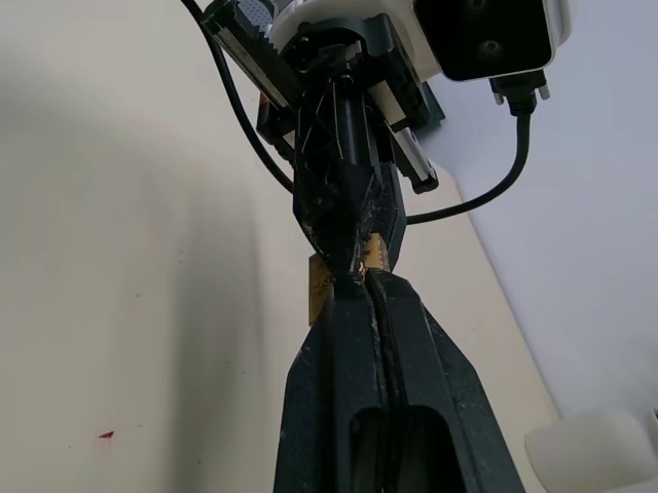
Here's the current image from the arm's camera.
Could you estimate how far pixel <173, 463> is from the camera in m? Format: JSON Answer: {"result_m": 0.201}
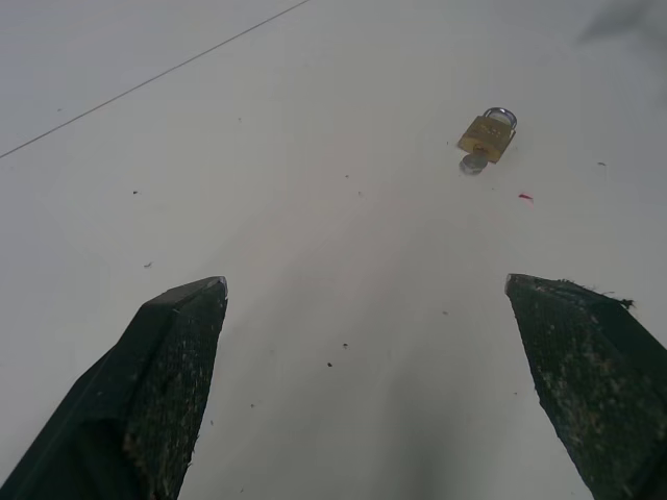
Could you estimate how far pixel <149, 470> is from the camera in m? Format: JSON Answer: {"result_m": 0.062}
